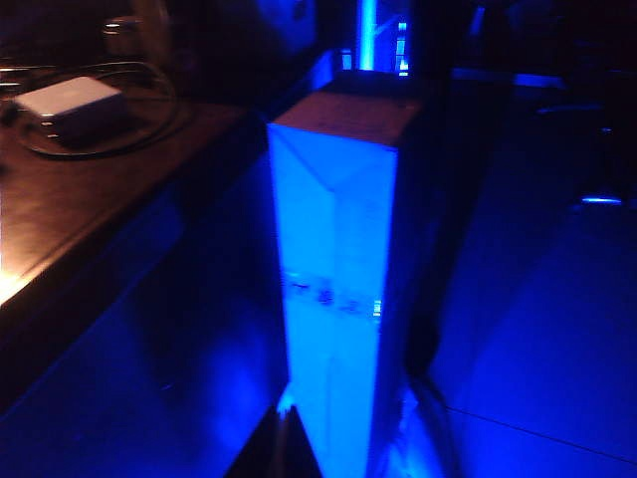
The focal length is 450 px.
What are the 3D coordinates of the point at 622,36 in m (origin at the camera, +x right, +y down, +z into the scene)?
(1.379, -0.930, 2.087)

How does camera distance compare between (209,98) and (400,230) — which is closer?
(400,230)

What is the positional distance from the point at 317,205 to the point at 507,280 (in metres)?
1.157

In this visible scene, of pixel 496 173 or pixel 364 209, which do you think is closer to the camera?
pixel 364 209

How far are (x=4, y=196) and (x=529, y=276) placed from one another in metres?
1.391

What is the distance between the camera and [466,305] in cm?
132.5

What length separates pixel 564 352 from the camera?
1.181 m

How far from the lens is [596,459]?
95.1 centimetres

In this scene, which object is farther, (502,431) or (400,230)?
(502,431)

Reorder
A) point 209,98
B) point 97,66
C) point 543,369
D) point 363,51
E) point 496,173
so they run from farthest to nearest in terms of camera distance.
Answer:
point 496,173, point 543,369, point 363,51, point 97,66, point 209,98

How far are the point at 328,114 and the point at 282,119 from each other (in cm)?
4.3

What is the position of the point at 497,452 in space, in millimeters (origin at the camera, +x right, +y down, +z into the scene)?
(369, 459, 971)

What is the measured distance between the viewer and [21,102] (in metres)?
0.452

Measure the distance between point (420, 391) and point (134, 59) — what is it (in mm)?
875

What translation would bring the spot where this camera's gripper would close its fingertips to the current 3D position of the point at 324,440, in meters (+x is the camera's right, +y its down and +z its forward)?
(0.010, 0.256, 0.560)

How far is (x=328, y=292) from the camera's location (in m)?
0.474

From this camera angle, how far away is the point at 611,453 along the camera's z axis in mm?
960

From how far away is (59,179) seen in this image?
0.385m

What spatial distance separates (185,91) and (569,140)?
213.6 cm

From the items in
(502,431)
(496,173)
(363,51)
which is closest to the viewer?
(363,51)

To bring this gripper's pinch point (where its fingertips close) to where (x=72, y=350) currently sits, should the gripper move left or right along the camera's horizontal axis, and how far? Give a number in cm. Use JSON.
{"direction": "left", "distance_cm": 17.0}

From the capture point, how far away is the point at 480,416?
3.413ft

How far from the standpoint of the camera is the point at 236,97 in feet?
1.734

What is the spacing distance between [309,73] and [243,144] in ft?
0.641

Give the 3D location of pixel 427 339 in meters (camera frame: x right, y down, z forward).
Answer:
(0.279, 0.274, 1.225)

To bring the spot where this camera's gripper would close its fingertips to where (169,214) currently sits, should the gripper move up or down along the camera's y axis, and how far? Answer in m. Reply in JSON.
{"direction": "up", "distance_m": 0.057}

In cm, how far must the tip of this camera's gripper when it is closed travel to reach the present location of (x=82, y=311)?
27.6
